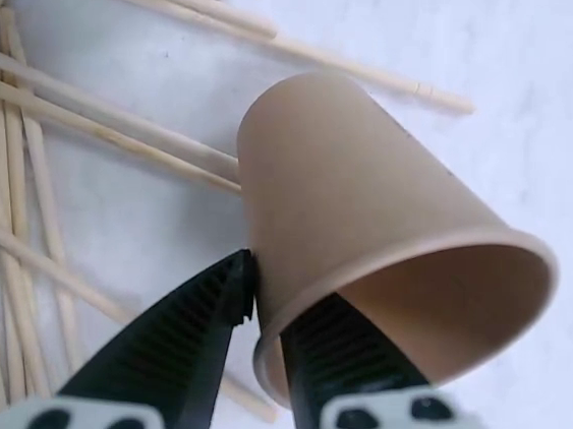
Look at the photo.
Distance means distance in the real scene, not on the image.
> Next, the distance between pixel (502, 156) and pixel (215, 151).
123 millimeters.
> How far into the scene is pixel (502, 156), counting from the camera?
200 millimeters.
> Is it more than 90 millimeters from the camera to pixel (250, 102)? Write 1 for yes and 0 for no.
1
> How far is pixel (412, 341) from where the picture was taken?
155 millimeters.
